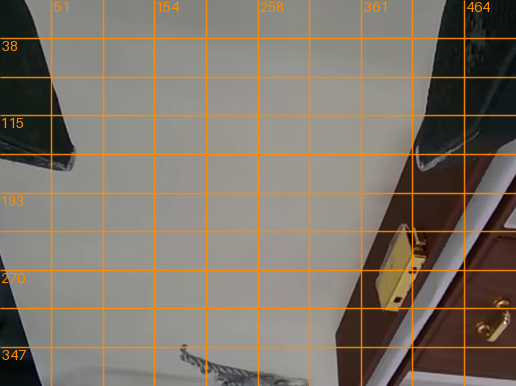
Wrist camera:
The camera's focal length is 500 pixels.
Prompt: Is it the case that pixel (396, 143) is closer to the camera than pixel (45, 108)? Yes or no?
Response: No

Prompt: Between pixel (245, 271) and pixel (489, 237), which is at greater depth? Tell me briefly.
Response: pixel (245, 271)

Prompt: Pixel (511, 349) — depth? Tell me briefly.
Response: Maybe 18.9 cm.

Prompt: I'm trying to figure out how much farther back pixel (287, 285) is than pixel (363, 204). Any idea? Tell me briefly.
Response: Close to 4.1 cm.

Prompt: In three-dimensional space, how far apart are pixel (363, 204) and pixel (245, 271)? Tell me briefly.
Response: Around 7.1 cm, point to point.

